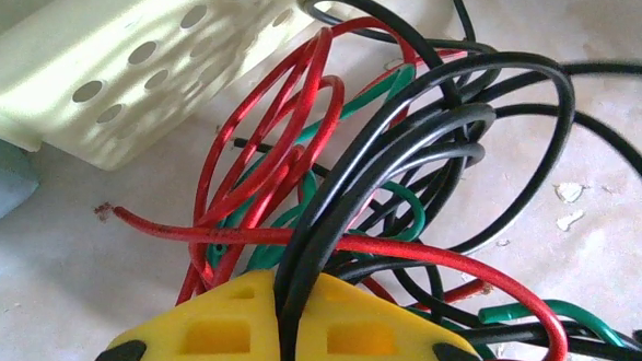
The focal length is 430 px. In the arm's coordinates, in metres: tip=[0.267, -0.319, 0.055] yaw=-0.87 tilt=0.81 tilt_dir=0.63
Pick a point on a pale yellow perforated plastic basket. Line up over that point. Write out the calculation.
Pale yellow perforated plastic basket: at (106, 27)
Going straight down, the gripper lands at: (278, 298)
Gap right in the picture ~ -0.032 m
Gap up in the picture ~ 0.038 m
Picture right, in the arm's axes = (cos(yaw), sin(yaw)) = (cos(-0.87), sin(-0.87)) = (0.645, -0.764)
Picture up, in the arm's axes = (-sin(yaw), cos(yaw)) = (0.764, 0.645)
Move = gap right * picture right + gap up * picture up = -0.032 * (0.645, -0.764) + 0.038 * (0.764, 0.645) = (0.008, 0.049) m
Goal = tip + move = (0.267, -0.319) + (0.008, 0.049) = (0.275, -0.270) m
Length of the move = sqrt(0.008**2 + 0.049**2) = 0.050 m
Lined up to begin with (within 0.02 m)? 0.050 >= 0.02, so no
